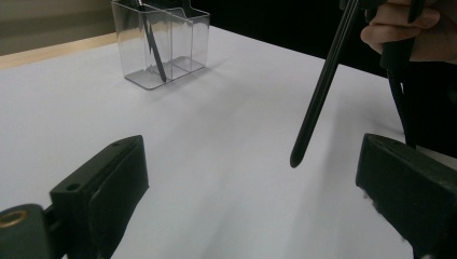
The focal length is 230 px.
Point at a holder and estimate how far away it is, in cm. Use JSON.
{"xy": [162, 28], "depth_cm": 28.7}
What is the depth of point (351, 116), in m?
0.340
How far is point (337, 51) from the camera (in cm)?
13.3
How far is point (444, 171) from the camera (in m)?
0.066
